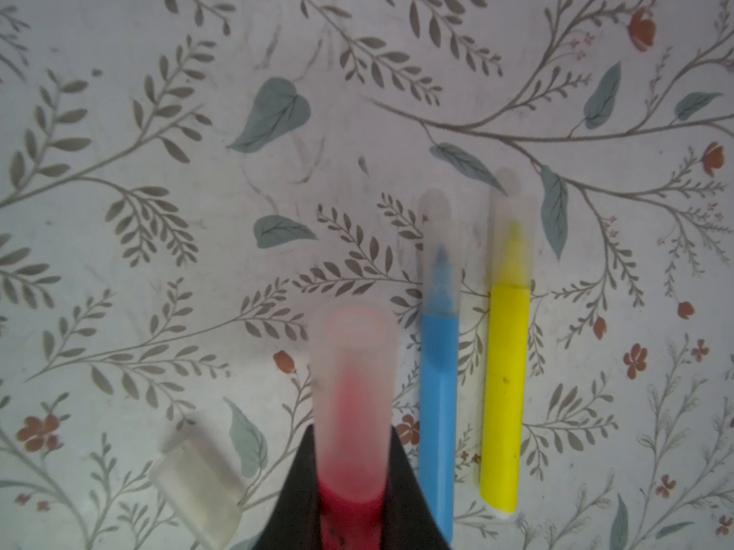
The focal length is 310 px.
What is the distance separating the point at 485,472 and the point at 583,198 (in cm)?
12.7

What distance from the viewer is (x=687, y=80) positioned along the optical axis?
156 mm

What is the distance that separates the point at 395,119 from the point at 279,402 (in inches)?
4.53

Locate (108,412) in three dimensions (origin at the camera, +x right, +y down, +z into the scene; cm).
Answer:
(-9.3, 4.6, 10.7)

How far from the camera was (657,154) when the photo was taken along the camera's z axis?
0.157 metres

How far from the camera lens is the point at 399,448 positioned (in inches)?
3.24

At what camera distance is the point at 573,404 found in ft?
0.534

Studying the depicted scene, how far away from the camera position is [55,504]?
4.19 inches

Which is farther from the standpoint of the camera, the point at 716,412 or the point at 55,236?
the point at 716,412

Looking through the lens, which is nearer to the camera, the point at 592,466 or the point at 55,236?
the point at 55,236

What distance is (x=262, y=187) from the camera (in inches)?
4.38

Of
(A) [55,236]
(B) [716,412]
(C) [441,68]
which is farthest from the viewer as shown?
(B) [716,412]

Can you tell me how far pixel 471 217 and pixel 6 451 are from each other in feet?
0.622

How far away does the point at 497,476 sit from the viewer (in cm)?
14.0

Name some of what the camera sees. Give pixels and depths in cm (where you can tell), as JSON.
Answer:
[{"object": "red pen", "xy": [350, 395]}, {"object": "blue pen", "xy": [438, 381], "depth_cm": 12.6}, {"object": "loose cap", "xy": [200, 486], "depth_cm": 11.9}]

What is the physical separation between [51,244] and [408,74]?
0.140 m

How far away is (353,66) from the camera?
11.5cm

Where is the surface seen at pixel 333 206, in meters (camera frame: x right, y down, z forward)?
(-0.013, -0.025, 0.119)
